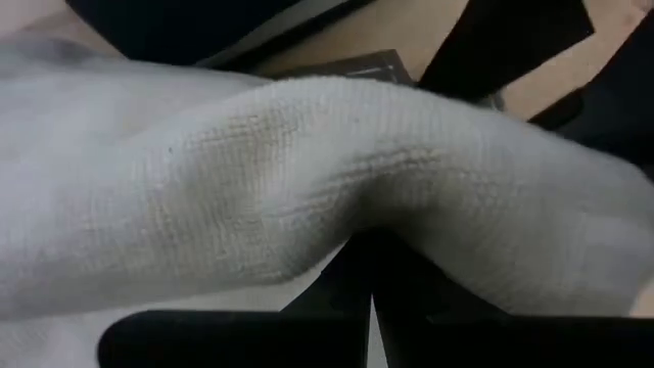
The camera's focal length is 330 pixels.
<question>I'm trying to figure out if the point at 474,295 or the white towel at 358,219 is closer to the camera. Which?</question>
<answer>point at 474,295</answer>
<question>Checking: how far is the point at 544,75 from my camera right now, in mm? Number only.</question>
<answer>244</answer>
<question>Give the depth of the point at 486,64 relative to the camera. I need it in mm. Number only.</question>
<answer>129</answer>
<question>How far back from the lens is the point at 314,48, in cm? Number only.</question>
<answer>22</answer>
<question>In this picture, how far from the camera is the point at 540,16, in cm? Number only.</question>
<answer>12</answer>
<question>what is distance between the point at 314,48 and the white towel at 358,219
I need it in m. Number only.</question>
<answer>0.16</answer>
